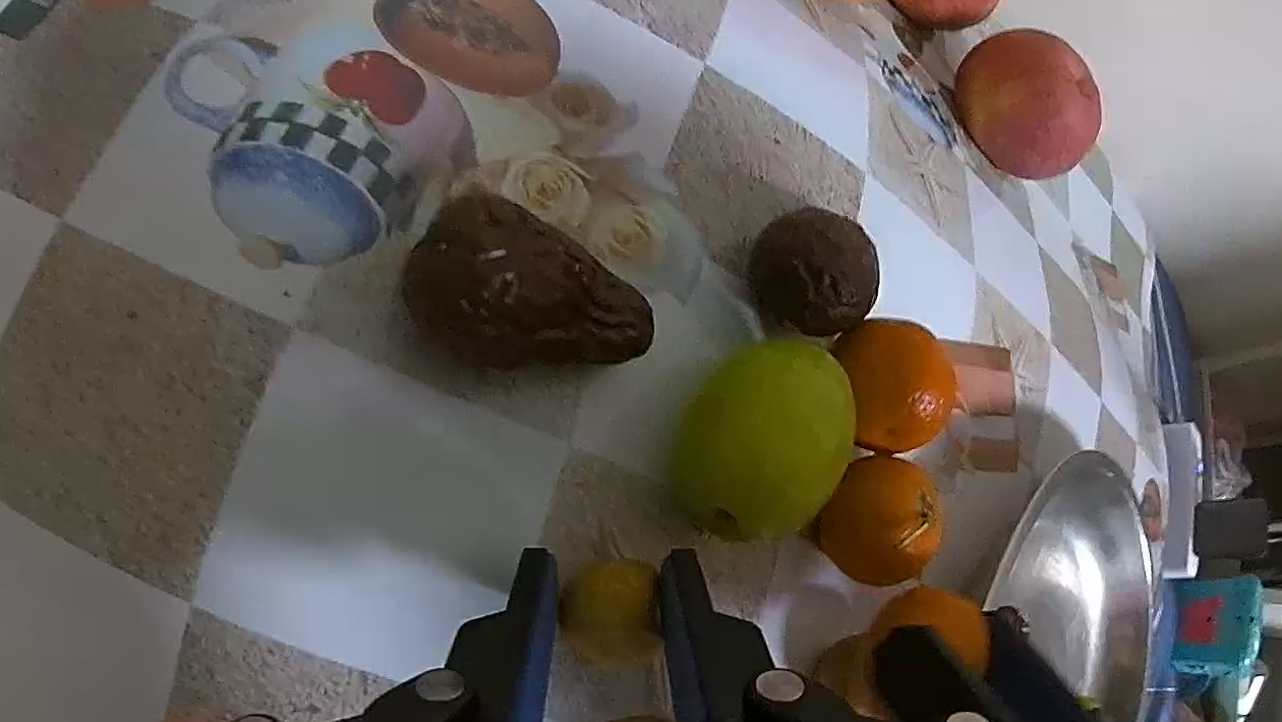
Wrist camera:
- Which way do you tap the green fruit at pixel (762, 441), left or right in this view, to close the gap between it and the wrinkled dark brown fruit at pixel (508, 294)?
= left
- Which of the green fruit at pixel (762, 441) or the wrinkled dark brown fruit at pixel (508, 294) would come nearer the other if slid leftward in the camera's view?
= the green fruit
